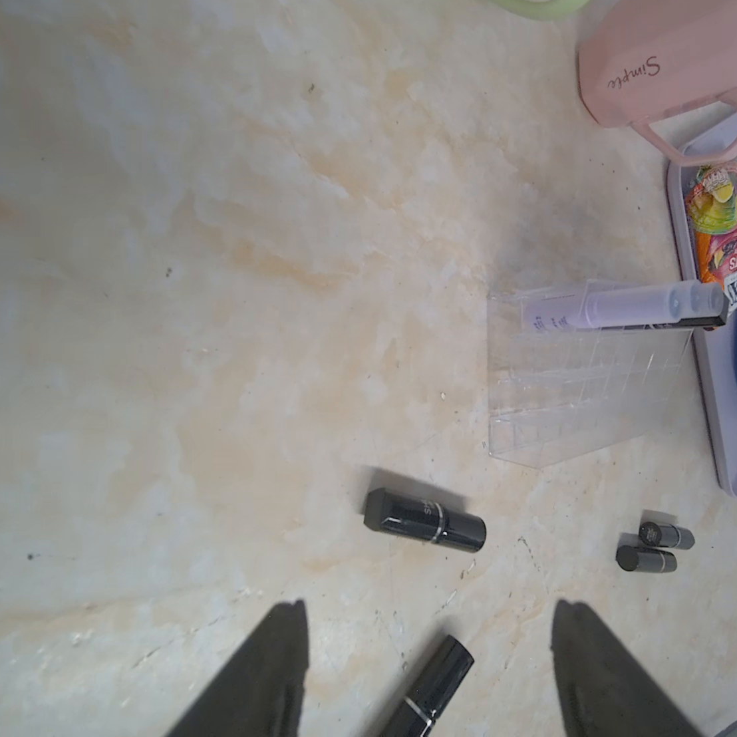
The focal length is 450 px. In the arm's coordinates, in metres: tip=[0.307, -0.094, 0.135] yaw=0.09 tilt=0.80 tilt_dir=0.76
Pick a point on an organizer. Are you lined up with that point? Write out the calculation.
Organizer: at (579, 381)
Spot straight below the gripper: (240, 488)
Error right in the image ≈ 0.244 m
Error up in the image ≈ 0.035 m
Image right, in the arm's axes = (cos(yaw), sin(yaw)) = (cos(0.09), sin(0.09)) = (0.996, 0.090)
Image up, in the arm's axes = (-sin(yaw), cos(yaw)) = (-0.090, 0.996)
Move = error right · image right + error up · image up = 0.244 · (0.996, 0.090) + 0.035 · (-0.090, 0.996) = (0.240, 0.057) m
Target = tip + move = (0.307, -0.094) + (0.240, 0.057) = (0.547, -0.037) m
Distance to move = √(0.240² + 0.057²) = 0.247 m
Lined up (within 0.02 m)? 0.247 ≥ 0.02, so no
